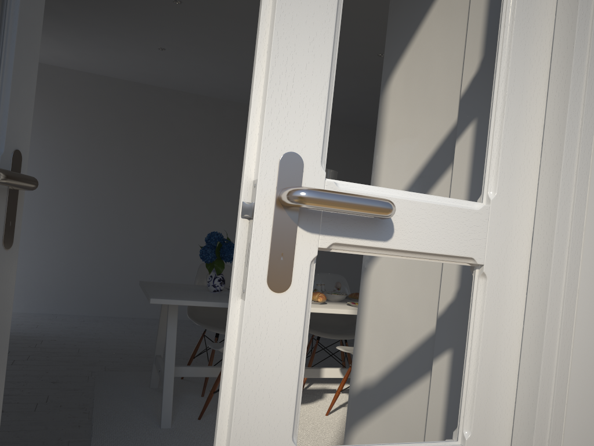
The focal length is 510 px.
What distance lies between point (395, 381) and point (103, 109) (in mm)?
4971

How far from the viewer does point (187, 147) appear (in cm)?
583

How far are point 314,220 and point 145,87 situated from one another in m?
5.40

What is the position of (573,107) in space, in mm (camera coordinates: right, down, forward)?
(498, -245, 926)

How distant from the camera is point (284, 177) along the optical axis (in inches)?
31.2

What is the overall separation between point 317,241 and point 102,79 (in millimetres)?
5421

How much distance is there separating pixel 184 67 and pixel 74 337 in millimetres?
2684

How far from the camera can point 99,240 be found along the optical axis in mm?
5543

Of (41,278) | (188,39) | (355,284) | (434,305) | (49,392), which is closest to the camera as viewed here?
(434,305)

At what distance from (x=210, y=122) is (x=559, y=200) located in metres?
5.37

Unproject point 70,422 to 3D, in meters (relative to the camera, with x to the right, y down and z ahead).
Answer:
(-1.12, 0.89, 2.55)

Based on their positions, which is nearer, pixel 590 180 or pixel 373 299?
pixel 590 180

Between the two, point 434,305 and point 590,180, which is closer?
point 590,180

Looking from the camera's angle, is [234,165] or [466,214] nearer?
[466,214]

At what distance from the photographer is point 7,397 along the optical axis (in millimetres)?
2807

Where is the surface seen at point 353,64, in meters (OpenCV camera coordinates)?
(0.48, -1.53, 4.40)

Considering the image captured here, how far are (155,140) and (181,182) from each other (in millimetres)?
538

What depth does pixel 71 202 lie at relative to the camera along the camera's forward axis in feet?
17.8

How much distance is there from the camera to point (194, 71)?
503 cm

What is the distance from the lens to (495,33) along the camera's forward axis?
4.03 feet

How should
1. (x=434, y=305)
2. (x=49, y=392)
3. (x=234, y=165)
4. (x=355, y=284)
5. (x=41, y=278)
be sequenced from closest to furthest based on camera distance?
1. (x=434, y=305)
2. (x=49, y=392)
3. (x=41, y=278)
4. (x=234, y=165)
5. (x=355, y=284)

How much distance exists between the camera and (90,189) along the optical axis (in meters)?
5.49

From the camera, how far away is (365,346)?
174cm
